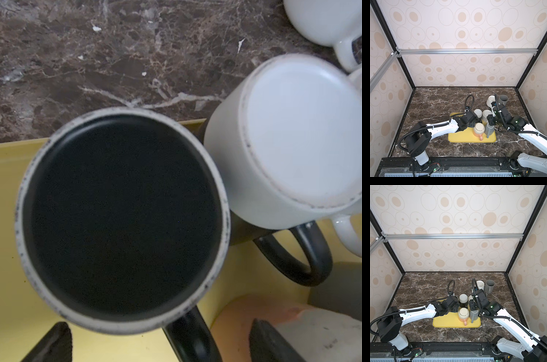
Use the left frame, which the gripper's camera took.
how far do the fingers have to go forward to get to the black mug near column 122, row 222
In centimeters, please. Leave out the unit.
1.8

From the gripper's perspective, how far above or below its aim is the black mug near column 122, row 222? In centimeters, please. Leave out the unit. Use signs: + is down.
-3.9

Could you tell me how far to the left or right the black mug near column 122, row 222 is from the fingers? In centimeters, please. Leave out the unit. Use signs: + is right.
-1.3

